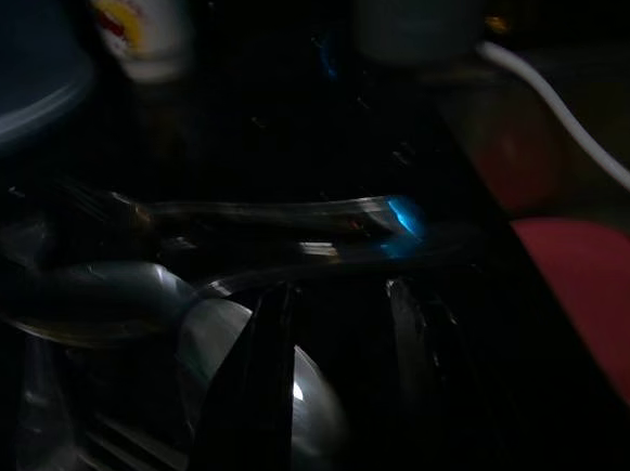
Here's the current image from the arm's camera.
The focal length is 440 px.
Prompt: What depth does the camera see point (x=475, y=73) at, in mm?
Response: 376 mm

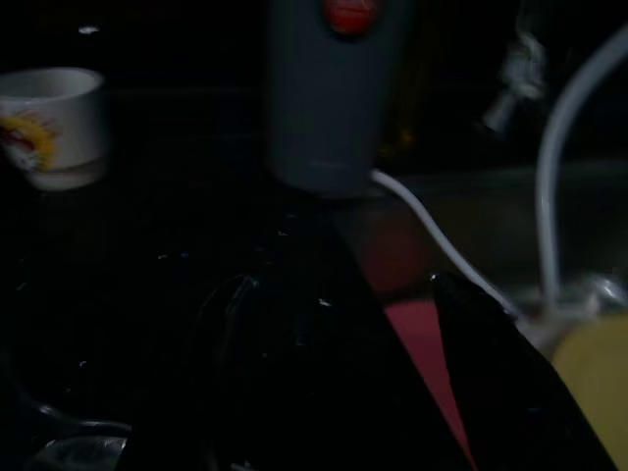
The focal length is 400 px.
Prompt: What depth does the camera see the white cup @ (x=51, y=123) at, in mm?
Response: 314 mm

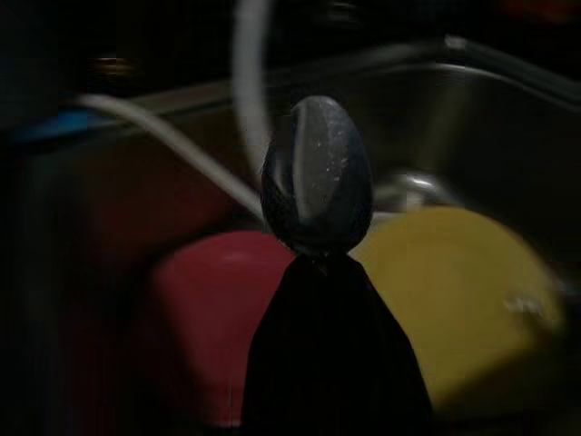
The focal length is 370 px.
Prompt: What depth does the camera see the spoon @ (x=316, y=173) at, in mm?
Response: 99 mm

